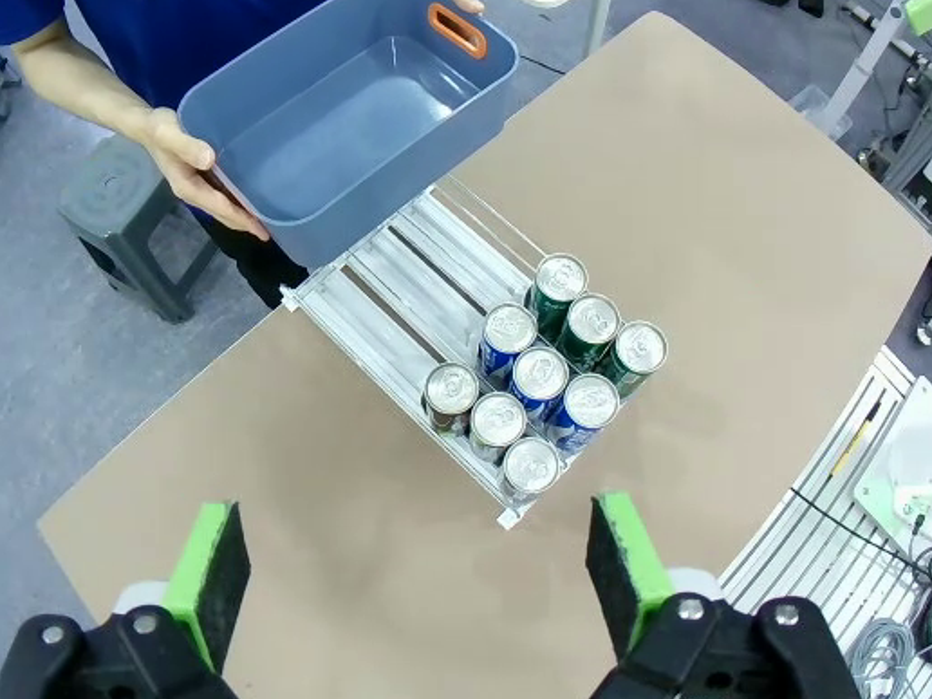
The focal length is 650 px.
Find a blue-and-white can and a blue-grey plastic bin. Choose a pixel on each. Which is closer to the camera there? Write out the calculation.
Blue-and-white can: pixel (589, 405), depth ≈ 57.8 cm
Blue-grey plastic bin: pixel (369, 98), depth ≈ 65.1 cm
Compare the depths: 57.8 < 65.1
Closer to the camera: blue-and-white can
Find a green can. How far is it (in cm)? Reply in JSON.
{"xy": [562, 275], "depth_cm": 54.4}
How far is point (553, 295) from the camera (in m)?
0.54
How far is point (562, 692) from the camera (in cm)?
60.3
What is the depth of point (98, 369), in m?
1.71
